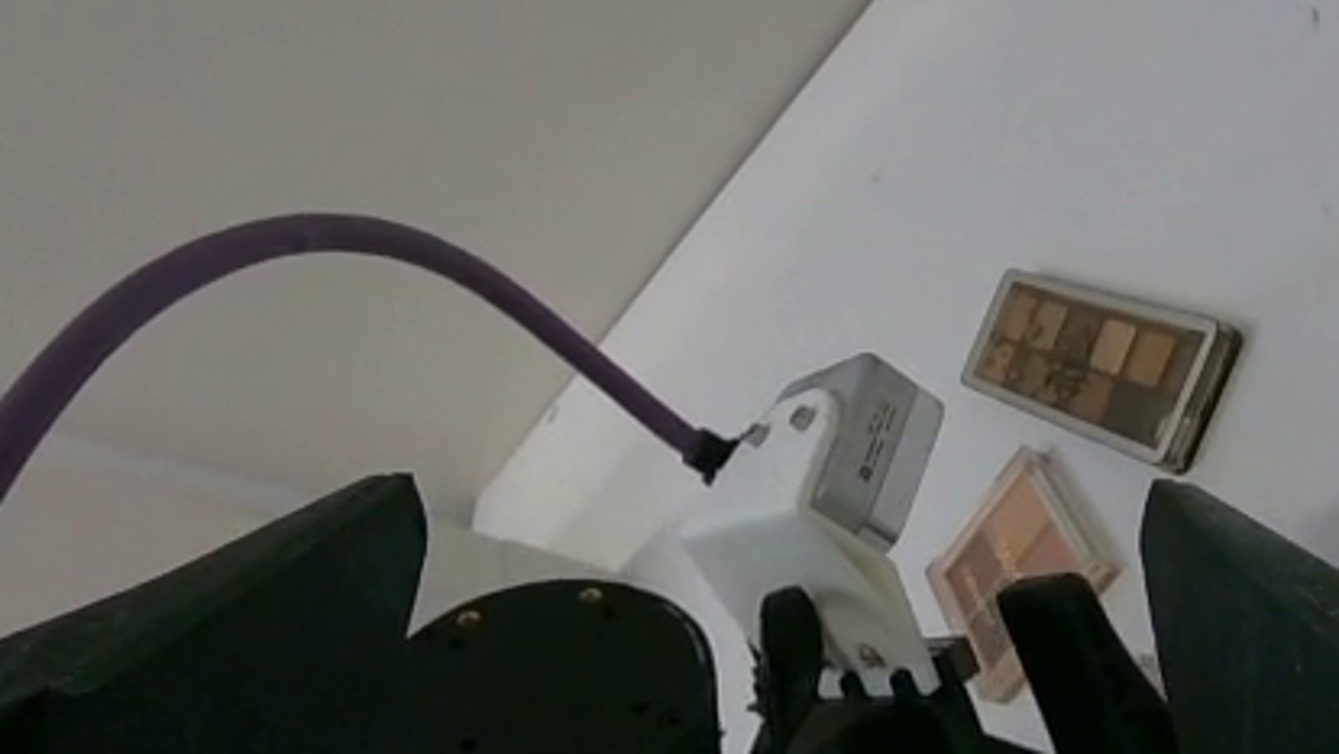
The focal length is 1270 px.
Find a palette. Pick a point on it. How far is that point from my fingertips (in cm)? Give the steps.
Where the fingertips would meet: at (774, 514), depth ~ 14.9 cm
Palette: at (1123, 373), depth ~ 44.4 cm
Forward = object depth - fingertip depth = 44.4 - 14.9 = 29.5 cm
Right of the fingertips ~ 11.0 cm
Down from the fingertips ~ -1.1 cm
Total distance = sqrt(forward**2 + right**2 + down**2) = sqrt(29.5**2 + 11.0**2 + (-1.1)**2) = 31.5 cm
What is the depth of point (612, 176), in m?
0.86
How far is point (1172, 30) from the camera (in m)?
0.50
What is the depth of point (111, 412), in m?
1.00
